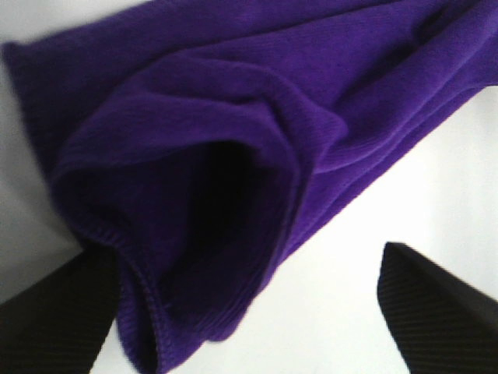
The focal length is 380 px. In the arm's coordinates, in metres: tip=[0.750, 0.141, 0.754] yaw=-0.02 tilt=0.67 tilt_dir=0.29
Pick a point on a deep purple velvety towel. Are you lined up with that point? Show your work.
Deep purple velvety towel: at (234, 93)
Where the gripper would land if it went straight down: (225, 258)
Offset right in the picture ≈ 0.008 m
Offset up in the picture ≈ 0.055 m
Picture right, in the arm's axes = (cos(yaw), sin(yaw)) = (cos(-0.02), sin(-0.02)) = (1.000, -0.020)
Picture up, in the arm's axes = (-sin(yaw), cos(yaw)) = (0.020, 1.000)
Move = offset right · picture right + offset up · picture up = 0.008 · (1.000, -0.020) + 0.055 · (0.020, 1.000) = (0.009, 0.055) m
Target = tip + move = (0.750, 0.141) + (0.009, 0.055) = (0.759, 0.196) m
Length of the move = √(0.009² + 0.055²) = 0.056 m
Lined up (within 0.02 m)? 0.056 ≥ 0.02, so no
